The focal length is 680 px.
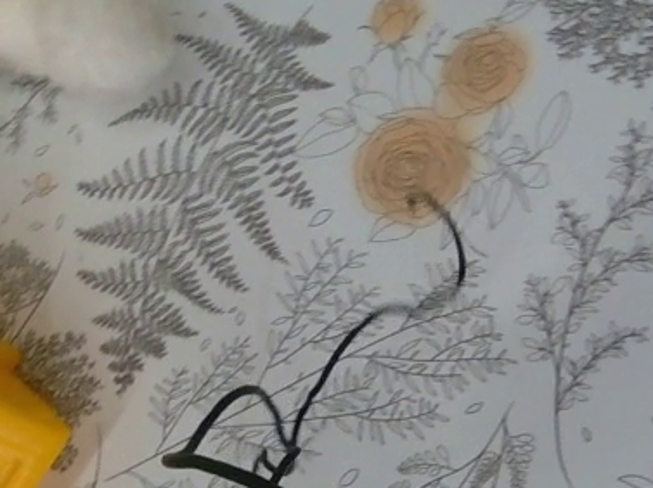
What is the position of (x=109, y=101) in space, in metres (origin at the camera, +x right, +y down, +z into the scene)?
(-0.091, -0.060, 0.286)

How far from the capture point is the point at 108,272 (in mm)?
269

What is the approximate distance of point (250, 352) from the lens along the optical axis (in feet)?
0.79

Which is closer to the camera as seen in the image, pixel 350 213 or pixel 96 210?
pixel 350 213

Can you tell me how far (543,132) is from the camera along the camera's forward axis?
0.22 meters

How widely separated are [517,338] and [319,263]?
72 mm

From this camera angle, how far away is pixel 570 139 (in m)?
0.22

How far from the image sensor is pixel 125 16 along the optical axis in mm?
227

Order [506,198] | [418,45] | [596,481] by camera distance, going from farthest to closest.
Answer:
[418,45] > [506,198] > [596,481]

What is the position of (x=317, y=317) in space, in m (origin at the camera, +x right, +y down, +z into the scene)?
(-0.003, 0.026, 0.235)

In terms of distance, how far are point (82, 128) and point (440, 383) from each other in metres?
0.18

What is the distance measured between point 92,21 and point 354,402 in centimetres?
15.3

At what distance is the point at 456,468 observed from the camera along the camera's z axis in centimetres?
20.9

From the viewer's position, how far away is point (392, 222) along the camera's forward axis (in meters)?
0.23

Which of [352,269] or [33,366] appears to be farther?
[33,366]

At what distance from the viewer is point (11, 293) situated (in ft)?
0.93

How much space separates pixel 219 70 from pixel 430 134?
9.1 cm

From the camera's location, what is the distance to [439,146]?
23.4cm

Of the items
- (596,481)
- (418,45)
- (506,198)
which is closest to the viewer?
(596,481)

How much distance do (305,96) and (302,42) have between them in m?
0.02

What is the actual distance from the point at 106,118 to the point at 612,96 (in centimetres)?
19.5

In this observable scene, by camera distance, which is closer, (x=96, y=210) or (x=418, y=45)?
(x=418, y=45)

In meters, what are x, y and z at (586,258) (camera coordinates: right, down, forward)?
(0.081, 0.005, 0.210)
